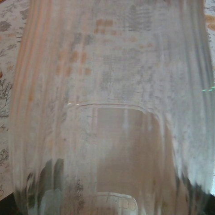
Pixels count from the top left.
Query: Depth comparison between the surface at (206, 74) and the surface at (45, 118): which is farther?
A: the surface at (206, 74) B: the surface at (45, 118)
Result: A
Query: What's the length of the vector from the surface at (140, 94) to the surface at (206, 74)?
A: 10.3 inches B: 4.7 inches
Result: B
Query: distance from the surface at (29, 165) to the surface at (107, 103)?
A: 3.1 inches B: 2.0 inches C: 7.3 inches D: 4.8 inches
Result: D
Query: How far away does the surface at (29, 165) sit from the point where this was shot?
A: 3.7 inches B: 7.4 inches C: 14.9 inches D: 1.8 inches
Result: B
